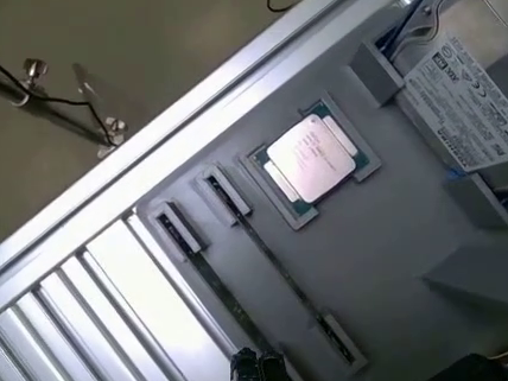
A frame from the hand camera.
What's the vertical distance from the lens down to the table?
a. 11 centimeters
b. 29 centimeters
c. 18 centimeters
b.
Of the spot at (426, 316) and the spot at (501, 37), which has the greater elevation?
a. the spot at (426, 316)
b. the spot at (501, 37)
b.
